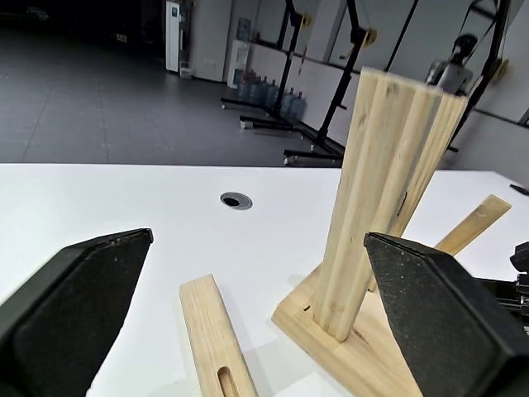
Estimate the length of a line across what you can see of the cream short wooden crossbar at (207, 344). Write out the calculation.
True size ~ 3.7 cm
Endpoints: (191, 350), (234, 335)
Size in pixels = sqrt((234 - 191)**2 + (350 - 335)**2) = 46 px
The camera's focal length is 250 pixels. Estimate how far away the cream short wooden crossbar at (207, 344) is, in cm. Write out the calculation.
Distance = focal length * true size / size in pixels = 250 * 3.7 / 46 = 20.1 cm
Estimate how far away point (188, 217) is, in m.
0.373
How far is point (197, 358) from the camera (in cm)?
20.3
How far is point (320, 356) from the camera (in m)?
0.236
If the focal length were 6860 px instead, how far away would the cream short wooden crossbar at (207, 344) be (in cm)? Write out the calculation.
Distance = focal length * true size / size in pixels = 6860 * 3.7 / 46 = 551.8 cm
